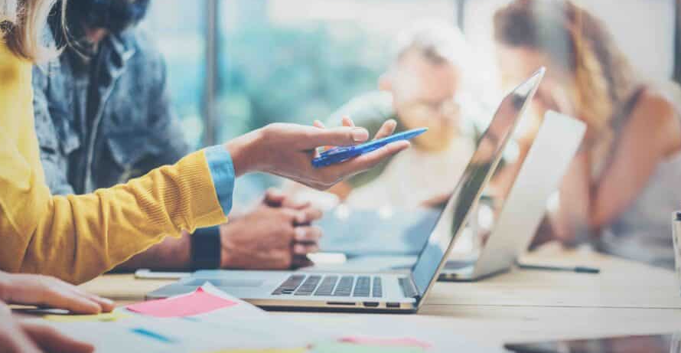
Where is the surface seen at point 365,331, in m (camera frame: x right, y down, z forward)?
(0.03, 0.16, 0.68)

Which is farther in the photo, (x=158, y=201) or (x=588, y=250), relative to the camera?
(x=588, y=250)

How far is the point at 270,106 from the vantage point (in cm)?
375

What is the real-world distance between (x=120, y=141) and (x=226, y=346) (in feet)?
4.66

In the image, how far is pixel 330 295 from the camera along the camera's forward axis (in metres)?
0.87

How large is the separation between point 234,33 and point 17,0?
8.54 feet

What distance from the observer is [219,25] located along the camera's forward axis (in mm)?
3572

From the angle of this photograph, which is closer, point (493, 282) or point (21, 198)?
point (21, 198)

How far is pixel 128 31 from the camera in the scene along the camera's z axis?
1.77 meters

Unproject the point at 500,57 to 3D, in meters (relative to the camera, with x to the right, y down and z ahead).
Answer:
(0.64, -0.47, 2.69)

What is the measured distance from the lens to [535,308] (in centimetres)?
89

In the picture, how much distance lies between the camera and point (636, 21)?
2.46 metres

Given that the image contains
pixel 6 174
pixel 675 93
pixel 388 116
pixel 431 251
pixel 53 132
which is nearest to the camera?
pixel 6 174

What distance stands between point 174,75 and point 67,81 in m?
1.95

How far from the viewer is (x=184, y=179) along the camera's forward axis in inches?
36.6

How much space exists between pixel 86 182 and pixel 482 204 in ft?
3.44

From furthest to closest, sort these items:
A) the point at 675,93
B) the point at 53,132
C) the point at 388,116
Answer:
1. the point at 388,116
2. the point at 675,93
3. the point at 53,132

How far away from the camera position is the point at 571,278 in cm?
128

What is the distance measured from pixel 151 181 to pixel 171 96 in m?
1.23

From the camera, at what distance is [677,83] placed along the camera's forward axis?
2115mm

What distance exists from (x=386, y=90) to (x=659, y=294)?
6.96ft

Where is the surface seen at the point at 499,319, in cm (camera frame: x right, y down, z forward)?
(19, 17, 80)

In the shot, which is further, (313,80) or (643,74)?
(313,80)
